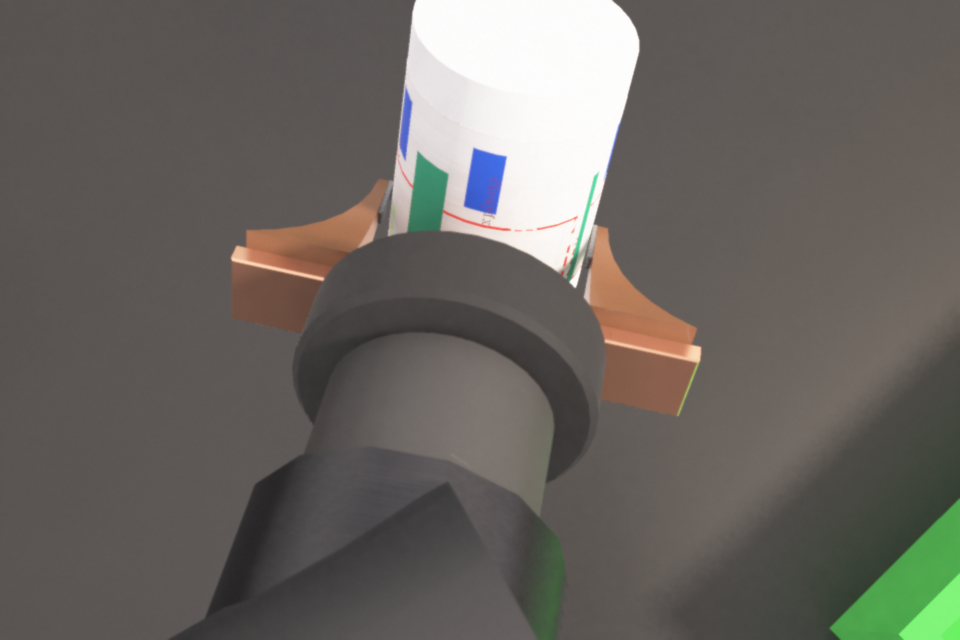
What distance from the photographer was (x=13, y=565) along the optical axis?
2.227ft

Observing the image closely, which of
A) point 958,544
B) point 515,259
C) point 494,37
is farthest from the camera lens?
point 958,544

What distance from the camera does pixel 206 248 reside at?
2.346 ft

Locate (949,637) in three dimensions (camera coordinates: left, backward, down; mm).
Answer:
(-245, -659, 166)

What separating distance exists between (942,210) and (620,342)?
437 mm

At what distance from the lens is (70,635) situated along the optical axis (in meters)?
0.670

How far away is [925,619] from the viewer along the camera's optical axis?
0.548m

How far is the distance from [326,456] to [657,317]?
0.363ft

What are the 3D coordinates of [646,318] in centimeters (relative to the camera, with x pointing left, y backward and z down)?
(-4.5, -34.2, 0.0)

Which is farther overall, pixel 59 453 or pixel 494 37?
pixel 59 453

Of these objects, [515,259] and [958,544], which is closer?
[515,259]

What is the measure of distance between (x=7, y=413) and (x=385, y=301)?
18.03 inches

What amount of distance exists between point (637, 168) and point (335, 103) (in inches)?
7.03

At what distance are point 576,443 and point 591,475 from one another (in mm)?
354

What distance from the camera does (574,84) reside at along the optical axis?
13.02 inches

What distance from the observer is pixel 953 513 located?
2.161 feet

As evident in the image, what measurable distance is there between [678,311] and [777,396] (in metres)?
0.071

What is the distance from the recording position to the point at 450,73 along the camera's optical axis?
1.080 ft

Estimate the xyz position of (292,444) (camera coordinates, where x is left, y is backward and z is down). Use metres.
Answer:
(0.103, -0.690, 0.068)

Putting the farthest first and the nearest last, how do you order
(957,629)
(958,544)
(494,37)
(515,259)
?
(957,629), (958,544), (494,37), (515,259)

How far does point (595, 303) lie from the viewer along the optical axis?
34.5cm

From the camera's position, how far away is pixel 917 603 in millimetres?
565

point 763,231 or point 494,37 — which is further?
point 763,231
